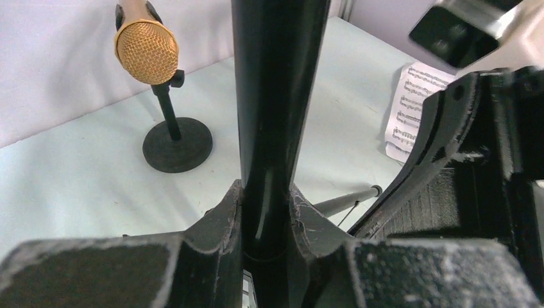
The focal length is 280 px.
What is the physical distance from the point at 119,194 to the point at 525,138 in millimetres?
449

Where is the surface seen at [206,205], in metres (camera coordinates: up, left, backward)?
(-0.073, 0.098, -0.404)

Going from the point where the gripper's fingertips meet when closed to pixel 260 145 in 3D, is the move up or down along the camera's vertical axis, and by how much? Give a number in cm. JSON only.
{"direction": "up", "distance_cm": 2.1}

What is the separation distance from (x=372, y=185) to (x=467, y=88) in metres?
0.330

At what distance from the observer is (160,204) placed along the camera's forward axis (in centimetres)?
40.1

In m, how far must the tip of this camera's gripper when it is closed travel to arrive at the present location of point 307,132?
0.365

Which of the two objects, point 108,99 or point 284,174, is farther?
point 108,99

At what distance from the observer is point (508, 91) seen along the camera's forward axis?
12.2 cm

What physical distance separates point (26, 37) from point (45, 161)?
0.183 m

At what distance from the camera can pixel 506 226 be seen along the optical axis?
114 millimetres

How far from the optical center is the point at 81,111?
494 mm

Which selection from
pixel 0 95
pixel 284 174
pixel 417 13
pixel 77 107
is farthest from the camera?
pixel 417 13

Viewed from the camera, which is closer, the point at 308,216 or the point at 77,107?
the point at 308,216

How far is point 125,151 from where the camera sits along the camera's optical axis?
456 millimetres

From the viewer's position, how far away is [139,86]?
53.6 centimetres

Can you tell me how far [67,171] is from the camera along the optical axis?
427 millimetres

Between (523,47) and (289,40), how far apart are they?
0.484 feet

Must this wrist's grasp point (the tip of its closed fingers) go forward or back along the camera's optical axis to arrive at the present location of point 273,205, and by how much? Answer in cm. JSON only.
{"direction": "back", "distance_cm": 5.0}

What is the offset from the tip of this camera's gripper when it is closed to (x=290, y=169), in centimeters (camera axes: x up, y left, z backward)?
(1.3, -0.7, 5.9)

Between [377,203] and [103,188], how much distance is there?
1.337 feet

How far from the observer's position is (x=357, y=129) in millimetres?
515

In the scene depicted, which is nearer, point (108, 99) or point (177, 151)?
point (177, 151)

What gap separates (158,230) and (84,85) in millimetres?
294

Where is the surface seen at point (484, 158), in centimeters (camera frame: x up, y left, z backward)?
(-0.1, -9.3, -12.0)

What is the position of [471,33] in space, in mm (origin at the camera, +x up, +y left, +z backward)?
(66, -108, -148)

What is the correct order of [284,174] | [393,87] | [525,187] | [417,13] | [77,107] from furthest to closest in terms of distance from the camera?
[417,13], [393,87], [77,107], [525,187], [284,174]

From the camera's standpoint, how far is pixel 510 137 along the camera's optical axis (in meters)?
0.118
